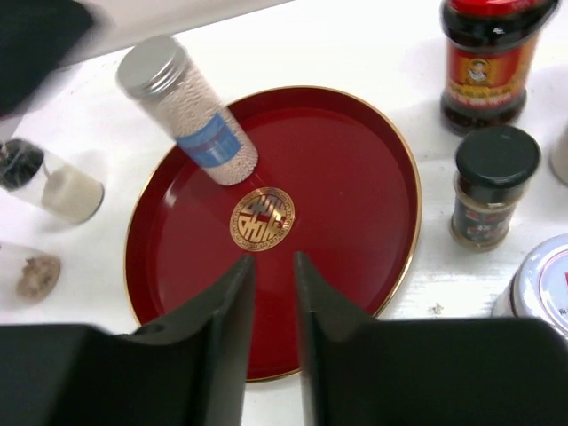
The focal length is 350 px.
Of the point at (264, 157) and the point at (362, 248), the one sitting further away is the point at (264, 157).
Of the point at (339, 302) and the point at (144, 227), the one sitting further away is the point at (144, 227).
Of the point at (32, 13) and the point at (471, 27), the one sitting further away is the point at (471, 27).
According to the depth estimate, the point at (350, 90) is 0.39 metres from the camera.
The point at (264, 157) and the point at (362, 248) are 0.15 metres apart.
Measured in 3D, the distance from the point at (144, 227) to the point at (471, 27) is 0.35 metres.
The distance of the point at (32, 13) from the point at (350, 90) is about 0.29 metres.
